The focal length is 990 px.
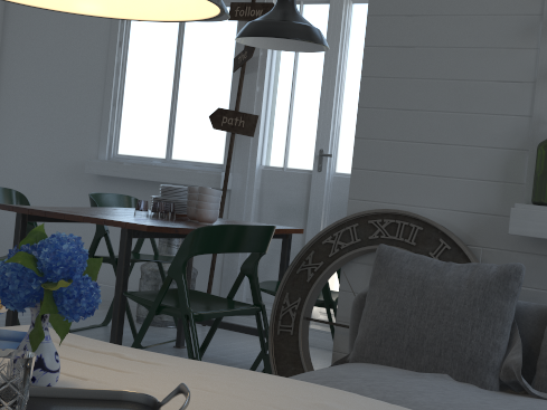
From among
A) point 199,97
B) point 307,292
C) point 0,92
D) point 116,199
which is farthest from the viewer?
point 0,92

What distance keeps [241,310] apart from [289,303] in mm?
283

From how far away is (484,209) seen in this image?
442 centimetres

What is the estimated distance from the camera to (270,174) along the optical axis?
7.89 m

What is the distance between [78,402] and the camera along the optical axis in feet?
6.86

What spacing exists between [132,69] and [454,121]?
15.6ft

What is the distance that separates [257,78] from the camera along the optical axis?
26.0 ft

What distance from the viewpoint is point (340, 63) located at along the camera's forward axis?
7.54 meters

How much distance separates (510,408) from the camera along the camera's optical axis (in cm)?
332

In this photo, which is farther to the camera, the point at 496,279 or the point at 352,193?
the point at 352,193

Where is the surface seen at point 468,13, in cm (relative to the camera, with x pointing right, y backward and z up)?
(88, -449, 87)

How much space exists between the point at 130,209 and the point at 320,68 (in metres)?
2.13

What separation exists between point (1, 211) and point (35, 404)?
775 centimetres

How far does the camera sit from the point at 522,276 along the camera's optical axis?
3807 mm

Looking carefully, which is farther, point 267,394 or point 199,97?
point 199,97

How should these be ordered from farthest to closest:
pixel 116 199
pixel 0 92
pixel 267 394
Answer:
pixel 0 92 > pixel 116 199 > pixel 267 394

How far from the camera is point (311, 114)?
7724 millimetres

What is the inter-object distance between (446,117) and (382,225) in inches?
22.7

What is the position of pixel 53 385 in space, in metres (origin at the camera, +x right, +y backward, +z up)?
(-0.48, -2.14, -0.39)

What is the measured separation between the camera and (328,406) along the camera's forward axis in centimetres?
231

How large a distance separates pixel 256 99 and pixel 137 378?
5.65 meters

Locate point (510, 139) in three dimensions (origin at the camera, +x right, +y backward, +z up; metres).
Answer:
(1.04, -4.37, 0.29)

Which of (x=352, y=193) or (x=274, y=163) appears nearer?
(x=352, y=193)
